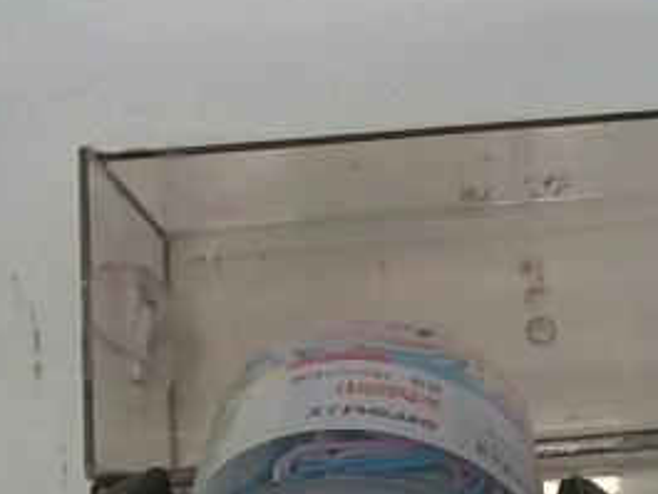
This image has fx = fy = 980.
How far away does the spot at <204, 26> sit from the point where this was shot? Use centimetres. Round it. 32 centimetres.
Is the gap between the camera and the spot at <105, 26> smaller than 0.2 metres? Nope.
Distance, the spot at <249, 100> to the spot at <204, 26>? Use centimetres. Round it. 3 centimetres.
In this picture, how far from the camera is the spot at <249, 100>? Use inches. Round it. 12 inches.
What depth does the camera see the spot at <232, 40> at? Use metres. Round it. 0.32 metres.
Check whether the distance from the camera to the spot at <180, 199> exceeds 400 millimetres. Nope.
